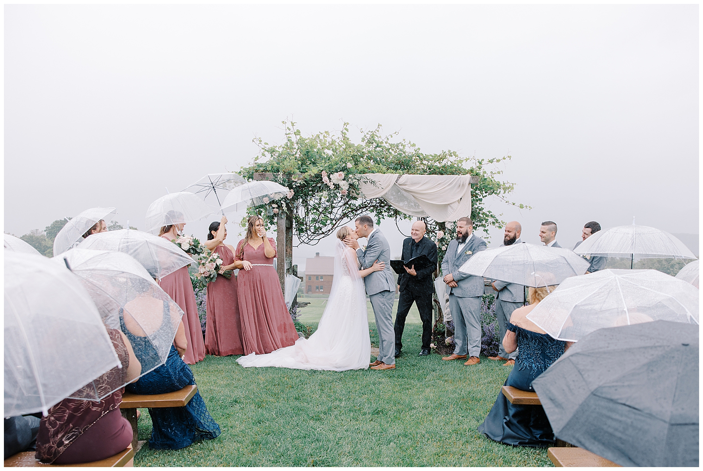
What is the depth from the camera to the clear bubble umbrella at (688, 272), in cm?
331.8
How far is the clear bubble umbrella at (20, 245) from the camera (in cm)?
294.3
